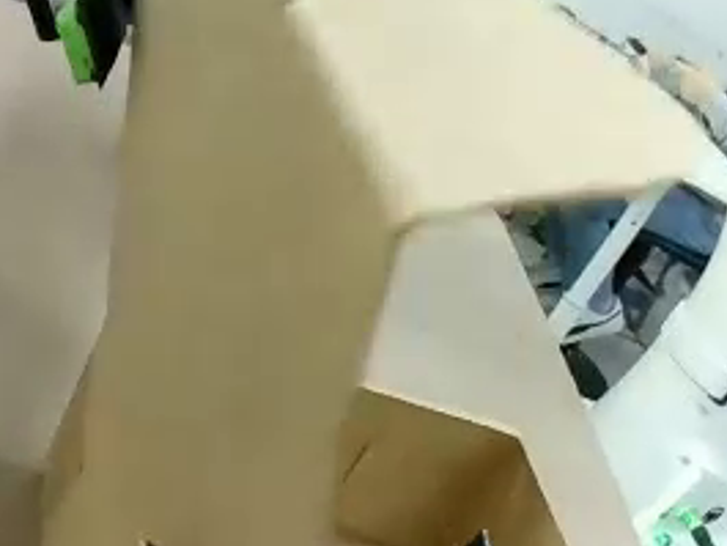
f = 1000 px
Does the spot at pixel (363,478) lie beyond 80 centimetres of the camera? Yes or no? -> no
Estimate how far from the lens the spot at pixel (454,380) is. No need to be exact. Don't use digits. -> sixty centimetres
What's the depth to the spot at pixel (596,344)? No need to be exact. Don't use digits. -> two hundred twenty-two centimetres
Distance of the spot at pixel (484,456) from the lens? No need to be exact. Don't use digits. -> forty-one centimetres
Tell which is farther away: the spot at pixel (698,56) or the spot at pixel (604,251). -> the spot at pixel (698,56)
